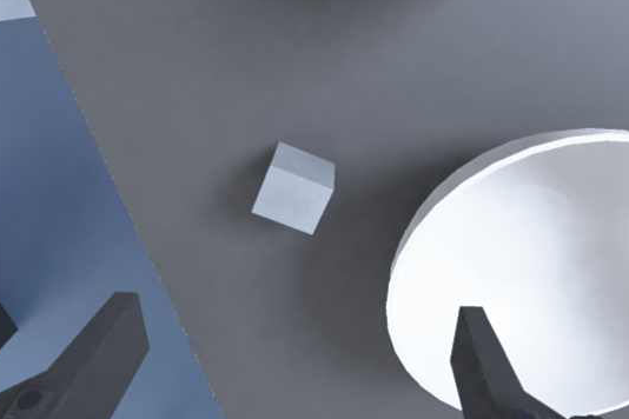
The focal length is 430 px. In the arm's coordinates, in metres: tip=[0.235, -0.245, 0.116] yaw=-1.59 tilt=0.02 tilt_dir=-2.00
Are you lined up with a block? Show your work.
Block: pixel (296, 188)
Going straight down, the gripper lands at: (316, 186)
Gap right in the picture: about -0.011 m
Gap up in the picture: about -0.002 m
Picture right, in the arm's axes = (cos(yaw), sin(yaw)) = (cos(-1.59), sin(-1.59)) = (-0.019, -1.000)
Picture up, in the arm's axes = (-sin(yaw), cos(yaw)) = (1.000, -0.019)
Move = gap right * picture right + gap up * picture up = -0.011 * (-0.019, -1.000) + (-0.002) * (1.000, -0.019) = (-0.002, 0.011) m
Target = tip + move = (0.235, -0.245) + (-0.002, 0.011) = (0.233, -0.234) m
Distance to move = sqrt((-0.002)^2 + 0.011^2) = 0.011 m
Lined up (within 0.02 m)? 0.011 < 0.02, so yes
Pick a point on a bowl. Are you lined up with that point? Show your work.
Bowl: pixel (565, 267)
Going straight down, the gripper lands at: (316, 186)
Gap right in the picture: about 0.165 m
Gap up in the picture: about -0.070 m
Picture right, in the arm's axes = (cos(yaw), sin(yaw)) = (cos(-1.59), sin(-1.59)) = (-0.019, -1.000)
Picture up, in the arm's axes = (-sin(yaw), cos(yaw)) = (1.000, -0.019)
Move = gap right * picture right + gap up * picture up = 0.165 * (-0.019, -1.000) + (-0.070) * (1.000, -0.019) = (-0.073, -0.164) m
Target = tip + move = (0.235, -0.245) + (-0.073, -0.164) = (0.162, -0.409) m
Distance to move = sqrt((-0.073)^2 + (-0.164)^2) = 0.180 m
Lined up (within 0.02 m)? 0.180 >= 0.02, so no
